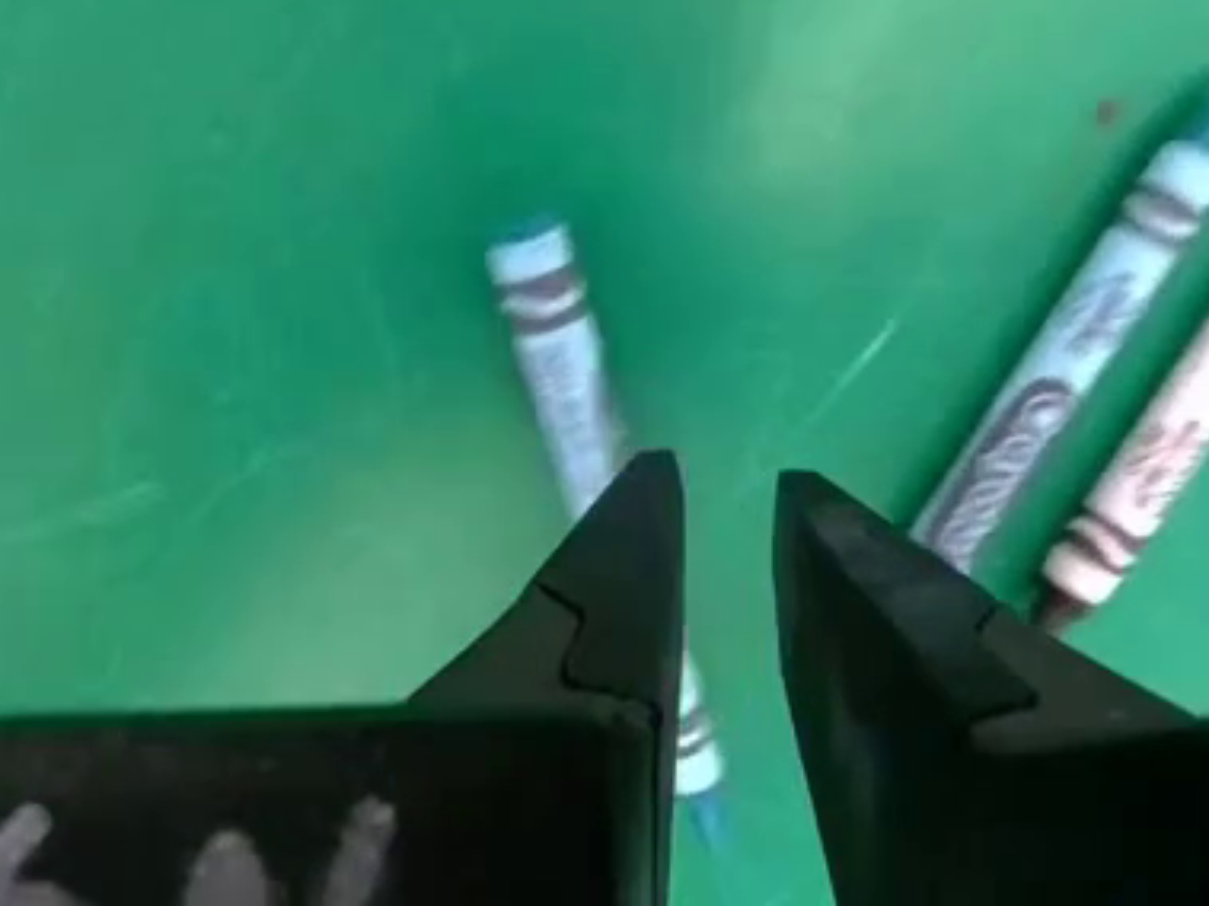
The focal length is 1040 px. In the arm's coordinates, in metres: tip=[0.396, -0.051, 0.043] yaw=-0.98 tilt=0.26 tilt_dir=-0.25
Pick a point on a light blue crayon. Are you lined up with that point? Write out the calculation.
Light blue crayon: pixel (563, 365)
Spot straight below the gripper: (713, 465)
Offset right in the picture ≈ -0.019 m
Offset up in the picture ≈ 0.014 m
Picture right, in the arm's axes = (cos(yaw), sin(yaw)) = (cos(-0.98), sin(-0.98)) = (0.557, -0.830)
Picture up, in the arm's axes = (-sin(yaw), cos(yaw)) = (0.830, 0.557)
Move = offset right × picture right + offset up × picture up = -0.019 × (0.557, -0.830) + 0.014 × (0.830, 0.557) = (0.001, 0.024) m
Goal = tip + move = (0.396, -0.051) + (0.001, 0.024) = (0.397, -0.027) m
Length of the move = √(0.001² + 0.024²) = 0.024 m
Lined up (within 0.02 m)? 0.024 ≥ 0.02, so no
